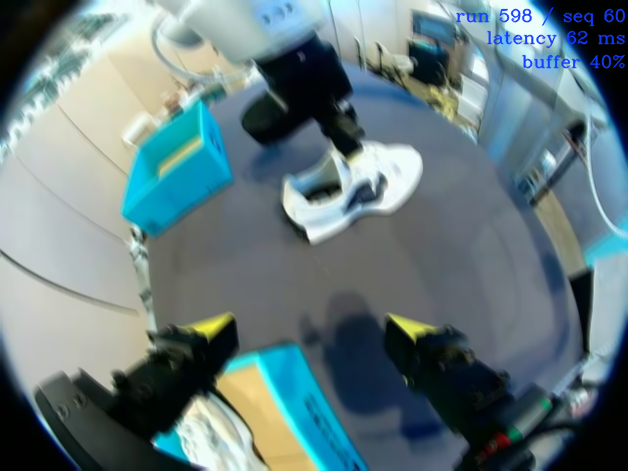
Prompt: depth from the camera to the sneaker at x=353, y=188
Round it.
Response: 12 in.

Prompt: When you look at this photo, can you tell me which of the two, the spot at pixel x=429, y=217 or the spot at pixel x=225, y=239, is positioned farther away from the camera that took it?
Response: The spot at pixel x=225, y=239.

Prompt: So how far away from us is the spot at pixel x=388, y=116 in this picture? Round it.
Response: 19 in.

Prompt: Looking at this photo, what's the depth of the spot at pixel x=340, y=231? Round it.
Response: 15 in.

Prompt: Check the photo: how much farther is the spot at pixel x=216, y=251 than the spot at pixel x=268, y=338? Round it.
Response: 4 in.

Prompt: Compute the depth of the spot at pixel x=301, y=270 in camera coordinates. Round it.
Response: 14 in.

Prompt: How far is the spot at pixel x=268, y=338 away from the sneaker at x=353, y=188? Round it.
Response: 11 in.

